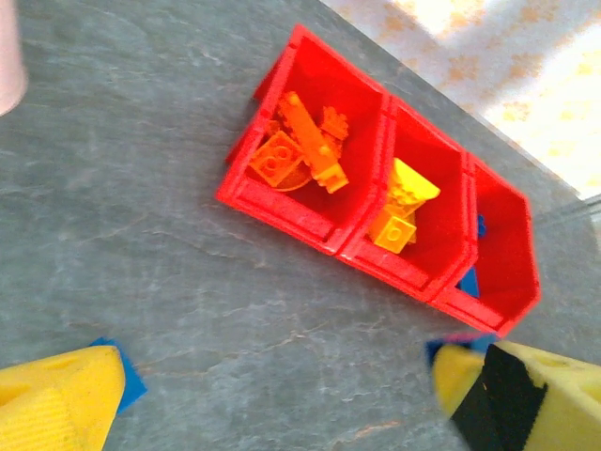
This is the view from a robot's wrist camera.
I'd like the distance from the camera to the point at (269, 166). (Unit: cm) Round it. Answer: ~32 centimetres
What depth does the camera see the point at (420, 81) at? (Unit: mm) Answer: ~591 millimetres
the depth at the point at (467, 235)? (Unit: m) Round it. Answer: ~0.37 metres
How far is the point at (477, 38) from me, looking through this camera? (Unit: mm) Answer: ~559 millimetres
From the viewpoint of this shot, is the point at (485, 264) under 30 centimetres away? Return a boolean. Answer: False
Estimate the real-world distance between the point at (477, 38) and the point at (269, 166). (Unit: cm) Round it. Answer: ~45 centimetres
